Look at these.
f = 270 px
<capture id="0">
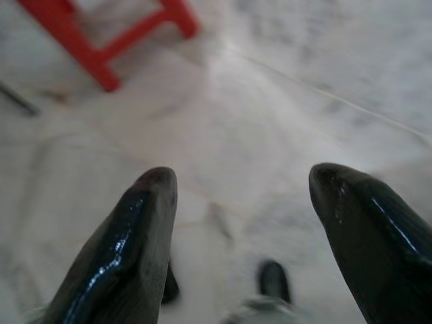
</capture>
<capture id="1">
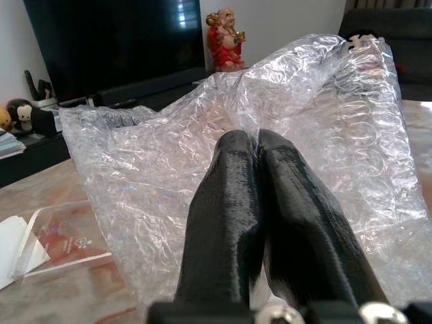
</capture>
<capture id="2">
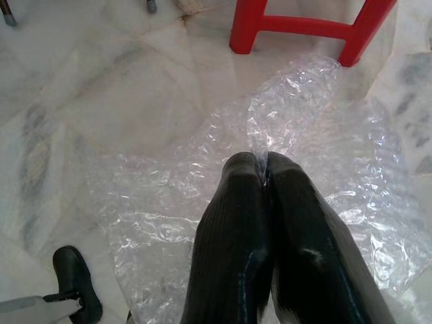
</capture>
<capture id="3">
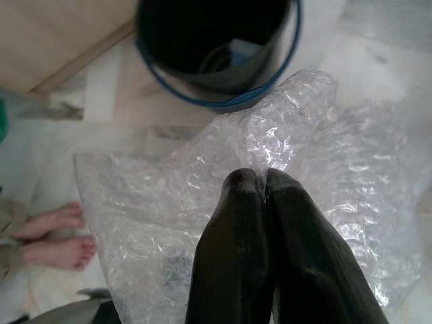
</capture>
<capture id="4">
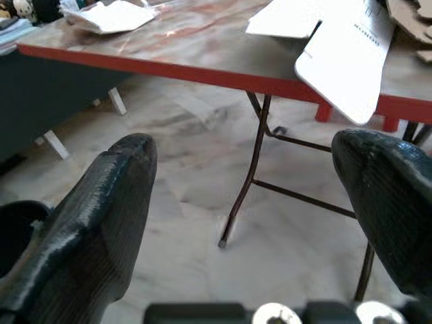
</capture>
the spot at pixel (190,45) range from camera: 11.5 inches
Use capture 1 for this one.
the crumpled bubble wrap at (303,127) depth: 4.6 inches
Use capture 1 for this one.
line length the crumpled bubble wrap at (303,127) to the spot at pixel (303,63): 1.2 inches
